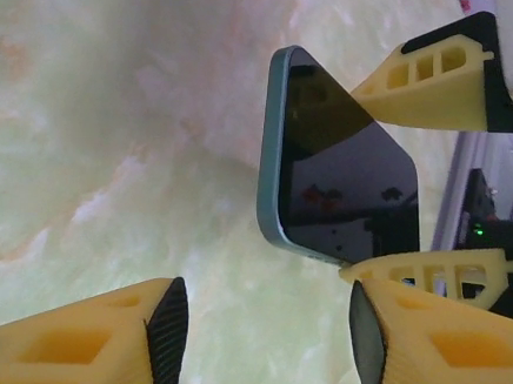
> How much more forward travel do the fingers need to be level with the phone at column 338, row 181? I need it in millimeters.
75
> Operator question: is the phone at column 338, row 181 on the right of the gripper? Yes or no?
yes
